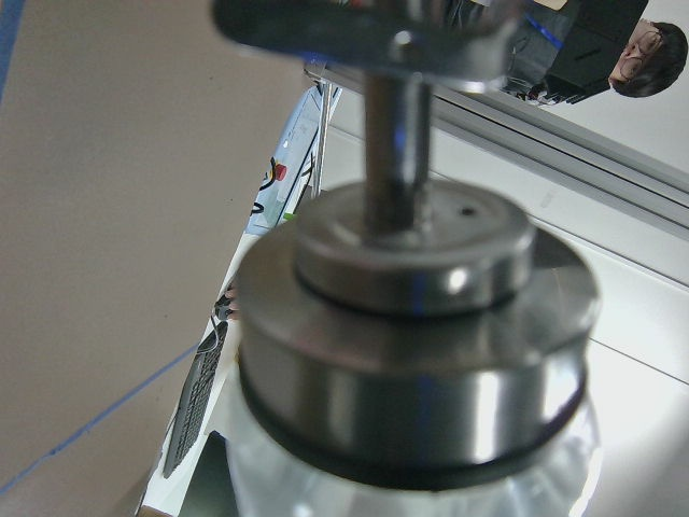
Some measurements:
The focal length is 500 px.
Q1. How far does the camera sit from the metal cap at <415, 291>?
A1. That's 15.6 cm.

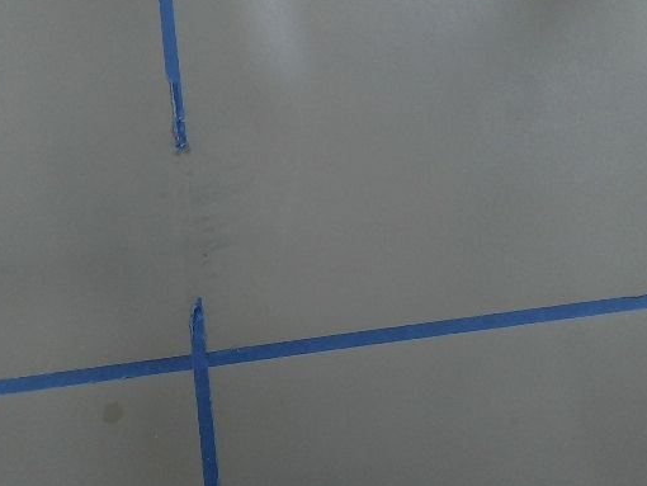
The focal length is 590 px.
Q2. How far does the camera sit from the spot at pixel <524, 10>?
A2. That's 44.9 cm.

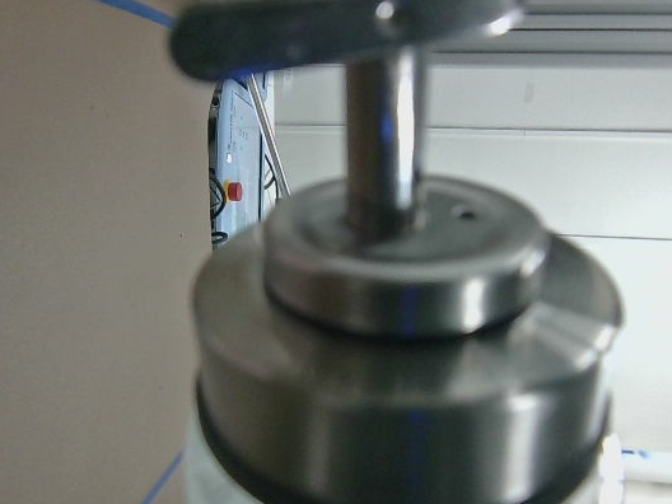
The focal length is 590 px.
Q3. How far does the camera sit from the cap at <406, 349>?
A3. That's 16.2 cm.

